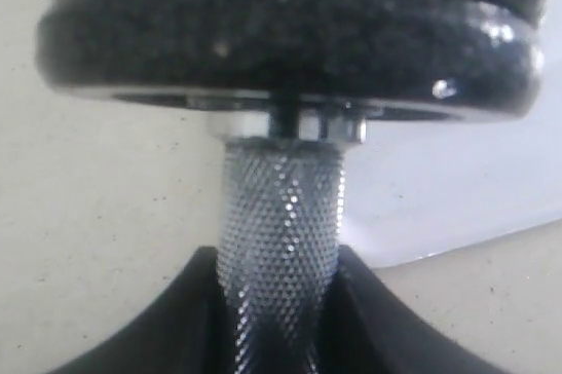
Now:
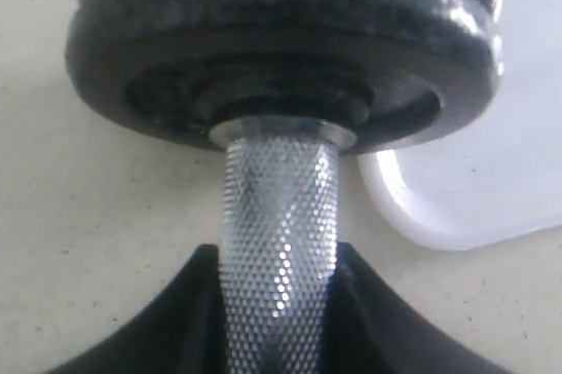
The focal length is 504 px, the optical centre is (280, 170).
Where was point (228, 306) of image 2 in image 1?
moved
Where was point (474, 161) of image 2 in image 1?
[403, 196]
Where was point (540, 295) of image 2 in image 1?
[466, 312]
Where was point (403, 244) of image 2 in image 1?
hidden
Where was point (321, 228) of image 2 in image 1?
moved
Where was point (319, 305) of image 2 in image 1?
moved
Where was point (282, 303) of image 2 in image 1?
moved
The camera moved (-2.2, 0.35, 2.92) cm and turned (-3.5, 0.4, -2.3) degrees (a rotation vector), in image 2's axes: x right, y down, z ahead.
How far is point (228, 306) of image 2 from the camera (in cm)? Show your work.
In image 1: it moved, so can't triangulate
Depth by eye ≈ 9.7 cm
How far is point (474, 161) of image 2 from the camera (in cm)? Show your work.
In image 1: (403, 196)
Lens distortion: small
Corrected for the turn = (403, 196) rotated by (3.5, -0.4, 2.3) degrees = (399, 170)
Disparity in x = 399 - 474 = -75 px
Pixels from centre = 399 - 280 = 119 px
Depth = (focal length * move right - pixels from centre * move ahead) / disparity = (504 * (-2.2) - 119 * 2.92) / (-75) = (-1108.8 - 347.48) / (-75) = -1456.28 / (-75) = 19.4 cm
